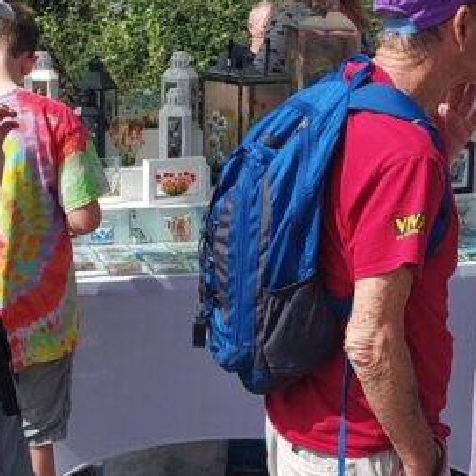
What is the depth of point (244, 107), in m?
4.730
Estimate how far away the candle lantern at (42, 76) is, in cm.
485.2
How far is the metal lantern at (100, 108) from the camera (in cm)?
497.3
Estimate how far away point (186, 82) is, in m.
4.918
